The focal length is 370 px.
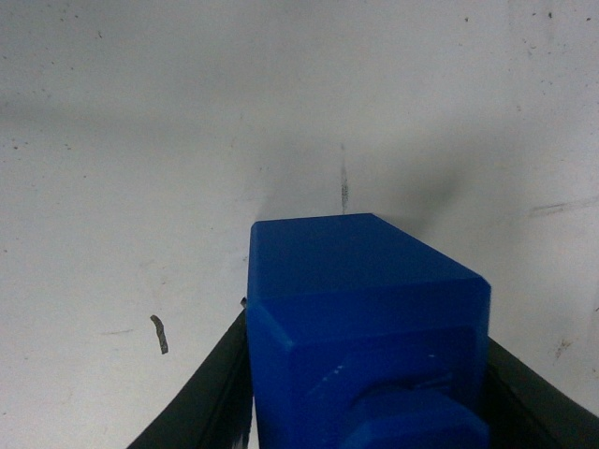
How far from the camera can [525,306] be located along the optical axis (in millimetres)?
160

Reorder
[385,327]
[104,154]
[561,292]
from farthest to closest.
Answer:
[561,292] → [104,154] → [385,327]

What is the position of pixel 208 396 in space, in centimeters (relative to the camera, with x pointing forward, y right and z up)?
(6.8, -1.7, -3.1)

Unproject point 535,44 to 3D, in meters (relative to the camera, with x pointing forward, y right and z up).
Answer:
(0.139, 0.089, 0.070)

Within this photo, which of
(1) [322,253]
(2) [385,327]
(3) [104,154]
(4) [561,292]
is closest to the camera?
(2) [385,327]

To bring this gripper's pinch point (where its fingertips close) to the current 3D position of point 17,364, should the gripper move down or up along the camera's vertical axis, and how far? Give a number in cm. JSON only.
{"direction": "down", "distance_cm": 2.4}

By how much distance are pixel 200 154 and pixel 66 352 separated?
83 millimetres

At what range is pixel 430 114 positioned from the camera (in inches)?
5.37

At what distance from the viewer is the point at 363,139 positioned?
134 mm

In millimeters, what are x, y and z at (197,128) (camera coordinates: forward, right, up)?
(123, -34, 33)

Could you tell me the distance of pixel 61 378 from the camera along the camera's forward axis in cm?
12.9

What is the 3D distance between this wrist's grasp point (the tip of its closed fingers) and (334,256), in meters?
0.020

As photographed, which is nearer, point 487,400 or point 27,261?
point 487,400

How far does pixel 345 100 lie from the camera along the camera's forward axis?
13.0 cm

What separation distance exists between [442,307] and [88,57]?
0.395 ft

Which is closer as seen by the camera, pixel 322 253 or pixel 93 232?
pixel 322 253

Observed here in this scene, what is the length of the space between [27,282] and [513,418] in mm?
140

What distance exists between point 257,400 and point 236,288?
6.3 centimetres

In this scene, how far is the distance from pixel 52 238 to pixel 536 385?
0.450 ft

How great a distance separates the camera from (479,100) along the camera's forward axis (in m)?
0.139

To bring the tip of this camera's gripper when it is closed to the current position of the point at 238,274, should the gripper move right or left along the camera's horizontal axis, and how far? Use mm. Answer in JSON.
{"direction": "left", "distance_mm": 30}

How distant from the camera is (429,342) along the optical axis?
0.215ft

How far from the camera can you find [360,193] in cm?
13.7

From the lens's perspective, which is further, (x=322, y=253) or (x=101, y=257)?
(x=101, y=257)

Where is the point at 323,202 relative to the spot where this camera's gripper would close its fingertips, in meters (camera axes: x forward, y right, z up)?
(0.035, 0.001, 0.032)

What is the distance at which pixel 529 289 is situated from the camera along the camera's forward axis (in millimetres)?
159
